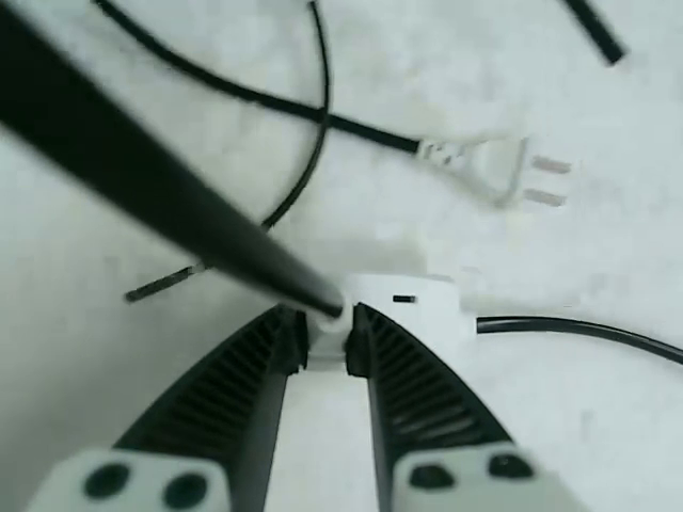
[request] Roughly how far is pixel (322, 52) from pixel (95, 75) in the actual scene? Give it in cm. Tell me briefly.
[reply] It's about 7.6 cm.
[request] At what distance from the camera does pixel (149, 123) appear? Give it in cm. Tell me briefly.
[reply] I'd say 15.9 cm.
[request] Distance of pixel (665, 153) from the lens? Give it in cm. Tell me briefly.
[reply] 18.4 cm from the camera.
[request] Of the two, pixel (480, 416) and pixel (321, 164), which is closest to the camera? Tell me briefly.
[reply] Pixel (480, 416).
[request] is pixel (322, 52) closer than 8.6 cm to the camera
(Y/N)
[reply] N
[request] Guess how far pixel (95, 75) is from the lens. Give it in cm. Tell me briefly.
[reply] Approximately 15.9 cm.
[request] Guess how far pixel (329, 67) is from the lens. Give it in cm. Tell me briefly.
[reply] Looks like 17.0 cm.
